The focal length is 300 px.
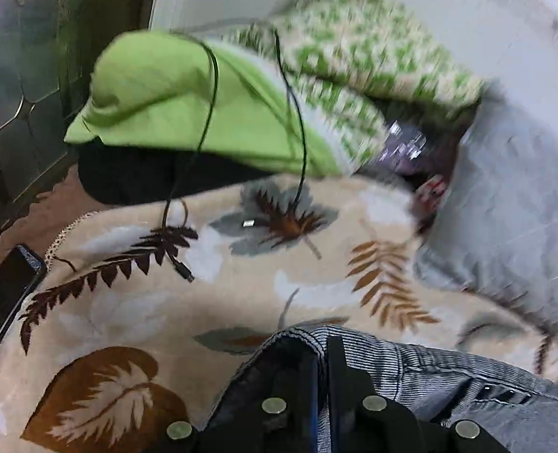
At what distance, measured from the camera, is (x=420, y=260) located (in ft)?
1.40

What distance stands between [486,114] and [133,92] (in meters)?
0.54

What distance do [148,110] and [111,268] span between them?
0.19 m

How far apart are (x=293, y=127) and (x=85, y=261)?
27.6cm

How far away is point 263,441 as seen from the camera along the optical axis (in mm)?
58

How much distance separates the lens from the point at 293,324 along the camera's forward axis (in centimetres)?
30.2

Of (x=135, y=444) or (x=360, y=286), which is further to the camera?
(x=360, y=286)

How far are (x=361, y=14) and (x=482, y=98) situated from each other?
0.846ft

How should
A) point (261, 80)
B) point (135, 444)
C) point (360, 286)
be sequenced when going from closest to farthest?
point (135, 444) → point (261, 80) → point (360, 286)

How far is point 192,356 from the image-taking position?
9.94 inches

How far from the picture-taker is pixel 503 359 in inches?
13.65

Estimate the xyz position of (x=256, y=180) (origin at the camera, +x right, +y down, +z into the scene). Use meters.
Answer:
(-0.029, -0.058, 0.377)

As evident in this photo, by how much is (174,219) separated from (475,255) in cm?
41.2

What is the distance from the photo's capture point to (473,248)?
14.82 inches

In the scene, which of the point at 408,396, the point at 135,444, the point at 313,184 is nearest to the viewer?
the point at 408,396

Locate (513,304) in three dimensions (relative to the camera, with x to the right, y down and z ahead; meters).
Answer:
(0.399, 0.122, 0.388)

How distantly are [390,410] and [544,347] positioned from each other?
1.994 feet

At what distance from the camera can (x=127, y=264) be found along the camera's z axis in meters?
0.29

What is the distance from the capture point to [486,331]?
37.4cm

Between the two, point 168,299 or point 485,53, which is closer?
point 168,299

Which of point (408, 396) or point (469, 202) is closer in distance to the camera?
point (408, 396)

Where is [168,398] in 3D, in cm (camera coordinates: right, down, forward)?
(-9.9, 14.1, 21.3)

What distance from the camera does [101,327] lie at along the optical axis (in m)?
0.24
